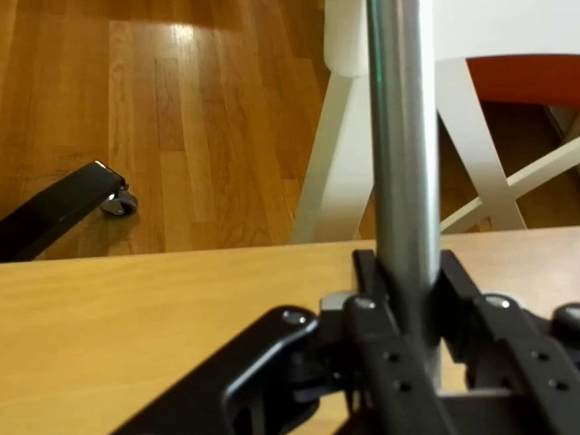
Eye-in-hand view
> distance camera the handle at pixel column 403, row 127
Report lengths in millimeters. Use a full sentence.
The handle at pixel column 403, row 127 is at a depth of 140 mm.
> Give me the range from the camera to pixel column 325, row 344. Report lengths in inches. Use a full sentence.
The z-distance from the camera to pixel column 325, row 344 is 4.7 in.
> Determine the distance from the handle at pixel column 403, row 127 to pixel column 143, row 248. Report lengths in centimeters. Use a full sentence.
Between the handle at pixel column 403, row 127 and pixel column 143, row 248, the distance is 94.9 cm.
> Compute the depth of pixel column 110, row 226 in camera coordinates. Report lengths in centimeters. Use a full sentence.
From where the picture was taken, pixel column 110, row 226 is about 103.5 cm away.
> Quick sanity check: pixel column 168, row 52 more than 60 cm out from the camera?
yes
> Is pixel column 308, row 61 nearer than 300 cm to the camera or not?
yes
